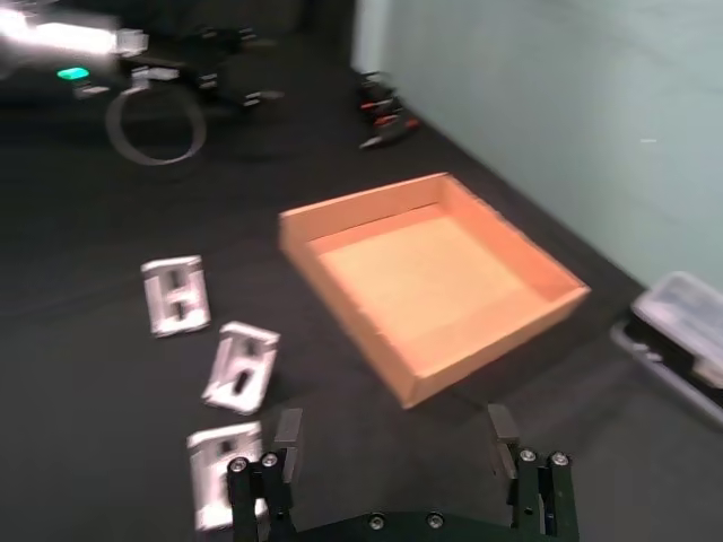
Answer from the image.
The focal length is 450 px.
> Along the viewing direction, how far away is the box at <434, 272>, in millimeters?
The depth is 437 mm.
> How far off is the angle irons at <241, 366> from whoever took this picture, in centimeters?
31.9 cm.
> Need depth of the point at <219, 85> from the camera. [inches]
The depth is 16.7 in.
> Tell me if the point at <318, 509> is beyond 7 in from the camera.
Yes
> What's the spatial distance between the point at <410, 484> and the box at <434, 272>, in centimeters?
Just about 20.7 cm.
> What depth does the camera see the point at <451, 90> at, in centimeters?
Around 99.3 cm.
